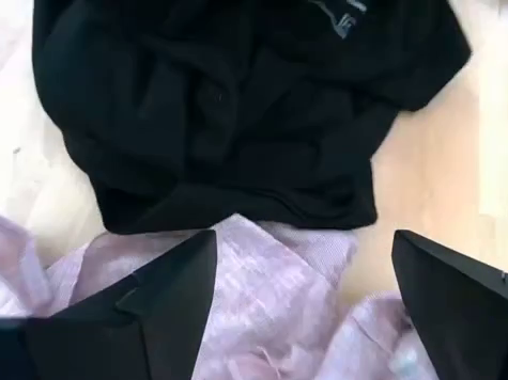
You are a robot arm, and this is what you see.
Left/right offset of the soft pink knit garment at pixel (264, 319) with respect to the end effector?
15 millimeters to the left
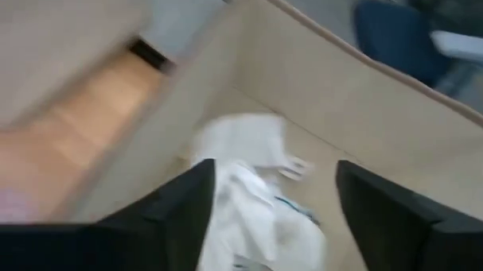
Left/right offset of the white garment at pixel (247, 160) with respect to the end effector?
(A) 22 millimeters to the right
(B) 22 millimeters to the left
B
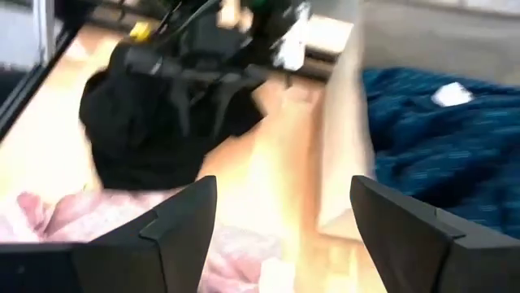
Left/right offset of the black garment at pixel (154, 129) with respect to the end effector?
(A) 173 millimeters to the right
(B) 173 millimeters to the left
B
